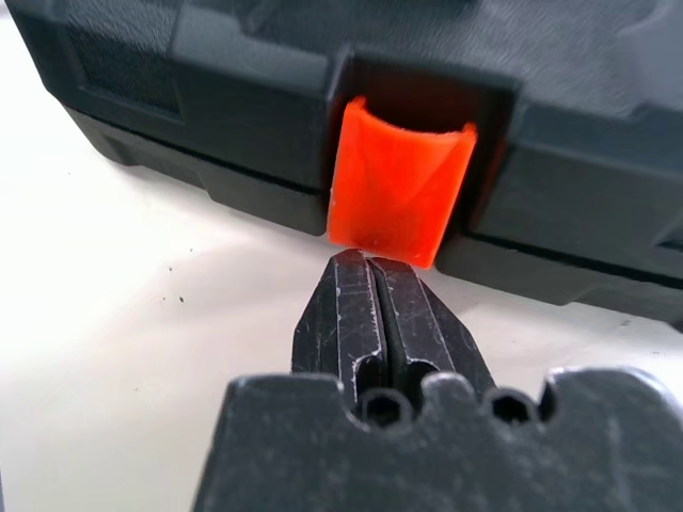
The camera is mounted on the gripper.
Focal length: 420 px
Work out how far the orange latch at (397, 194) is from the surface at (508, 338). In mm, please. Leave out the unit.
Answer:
54
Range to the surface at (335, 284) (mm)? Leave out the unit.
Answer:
77
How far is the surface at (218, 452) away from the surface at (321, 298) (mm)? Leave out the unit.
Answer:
35
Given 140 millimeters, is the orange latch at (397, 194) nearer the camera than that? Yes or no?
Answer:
yes
